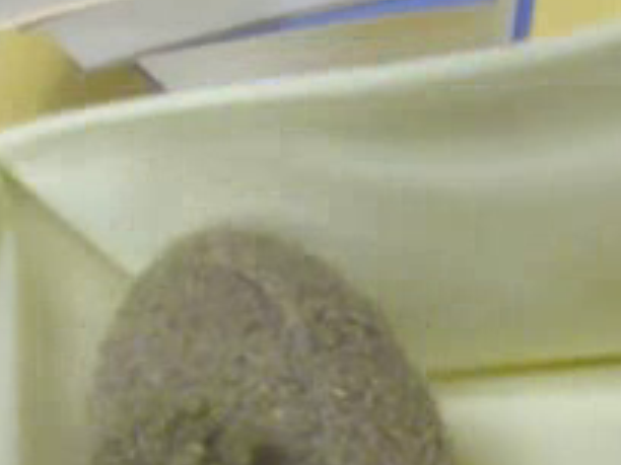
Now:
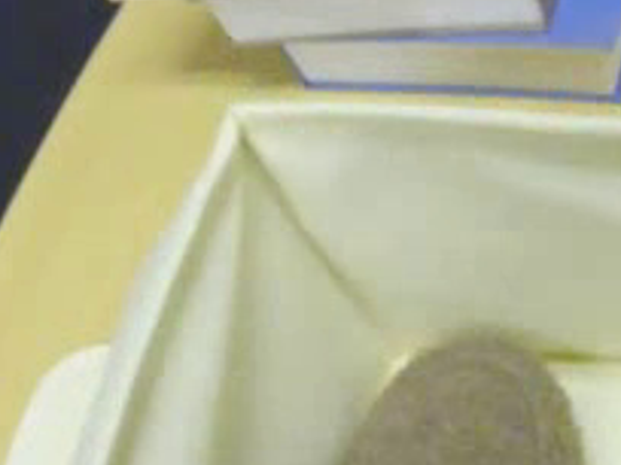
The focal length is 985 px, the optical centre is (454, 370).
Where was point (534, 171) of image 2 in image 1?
[362, 142]
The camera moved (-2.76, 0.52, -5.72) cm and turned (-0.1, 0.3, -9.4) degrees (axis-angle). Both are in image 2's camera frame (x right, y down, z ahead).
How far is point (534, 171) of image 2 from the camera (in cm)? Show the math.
Match in image 1: (362, 142)
Lens distortion: too large to triangulate
Estimated depth: about 22.4 cm
